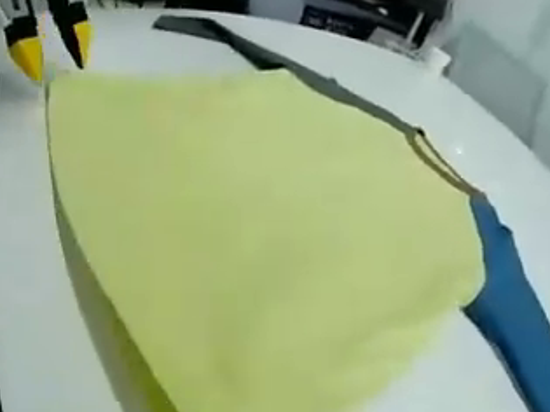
(1) Tell me how far into the scene point (x=166, y=386) sits, measured from the camera. Measure in m.
Solution: 0.140 m
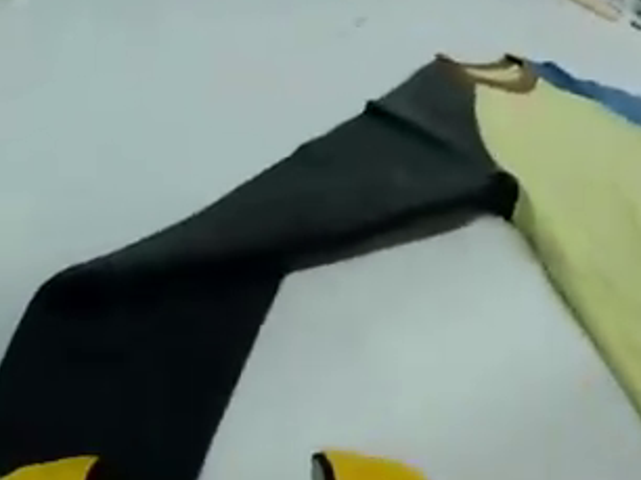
(2) Tell me how far into the scene point (x=306, y=455) sits, measured from the camera. Measure in m.
Solution: 0.146 m
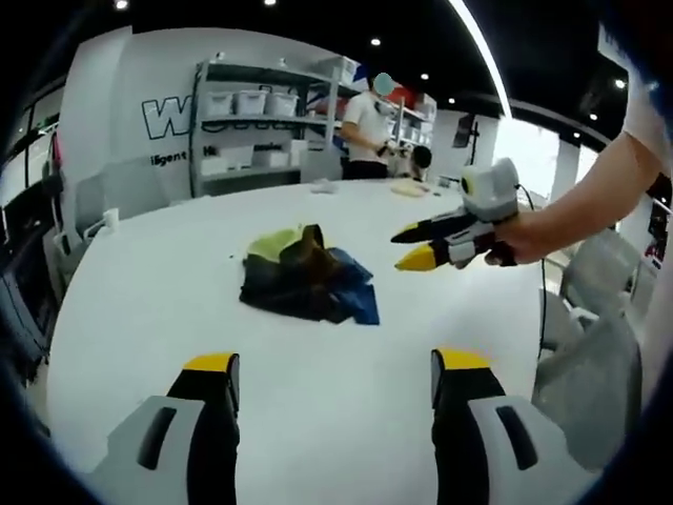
(3) Tell me how far into the scene point (x=268, y=112) sits, measured from the camera. Measure in m.
Solution: 1.841 m
